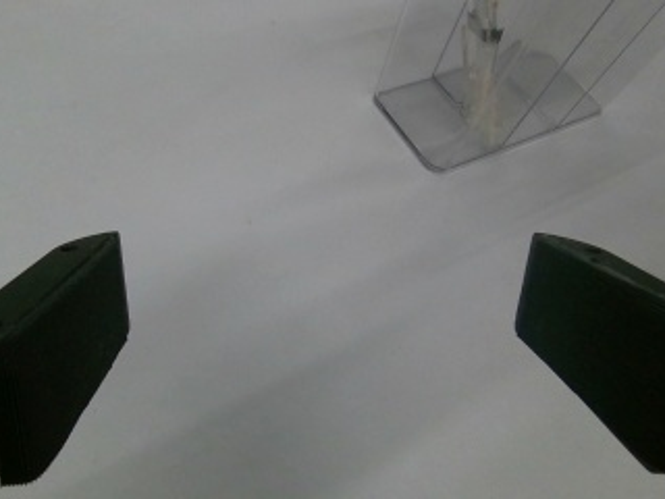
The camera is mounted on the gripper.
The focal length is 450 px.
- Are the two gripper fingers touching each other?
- No, the two gripper fingers are apart.
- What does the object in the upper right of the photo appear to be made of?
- Clear plastic
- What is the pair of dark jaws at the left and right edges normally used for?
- Grasping objects
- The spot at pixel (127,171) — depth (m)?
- roughly 0.191 m
